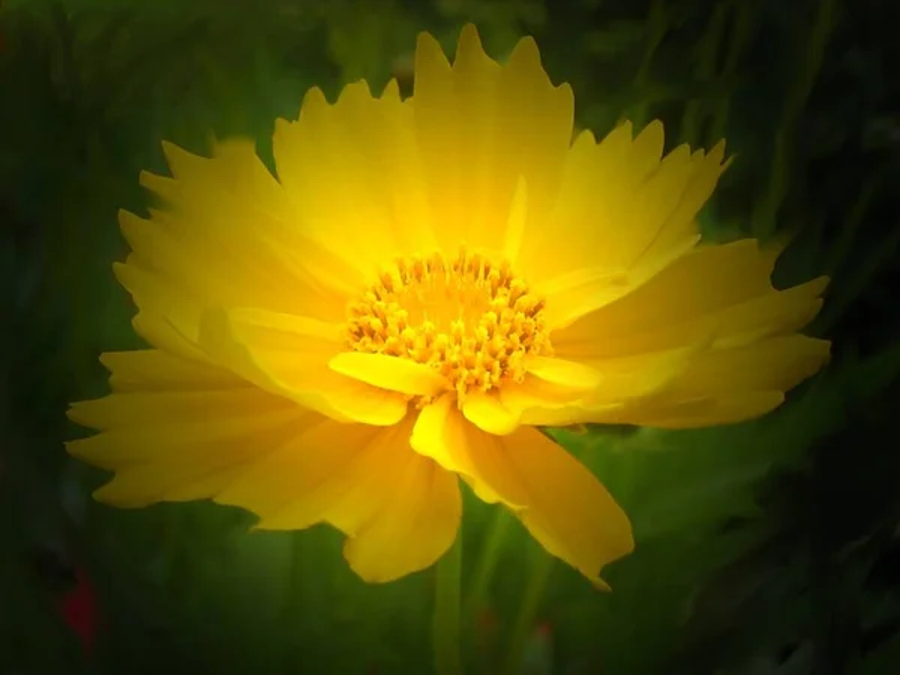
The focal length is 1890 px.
Please determine how far apart the yellow petal seen at x=671, y=303 and the yellow flower seen at x=429, y=315 are. 0.7 inches.
Grasp planning: width of the flower disc florets? 0.6 inches.
depth from camera for the flower disc florets 5.3 inches.
